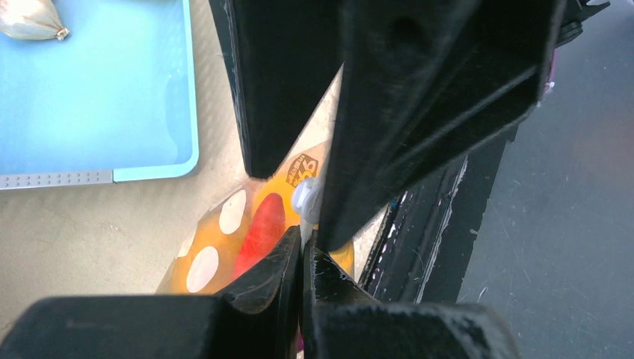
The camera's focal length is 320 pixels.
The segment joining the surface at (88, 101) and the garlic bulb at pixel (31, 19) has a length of eight centimetres.
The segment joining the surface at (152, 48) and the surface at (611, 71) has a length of sixty-nine centimetres.
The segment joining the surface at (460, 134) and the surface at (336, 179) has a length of four centimetres.
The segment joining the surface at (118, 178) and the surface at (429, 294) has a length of thirty-five centimetres.
